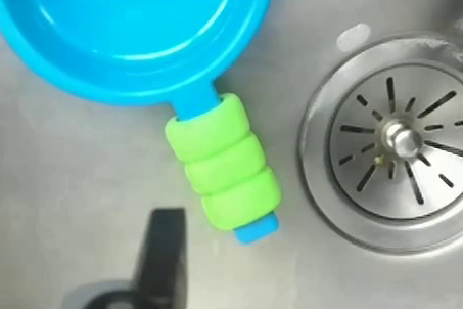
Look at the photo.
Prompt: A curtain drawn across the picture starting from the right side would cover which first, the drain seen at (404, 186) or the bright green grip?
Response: the drain

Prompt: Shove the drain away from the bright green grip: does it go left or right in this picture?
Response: right

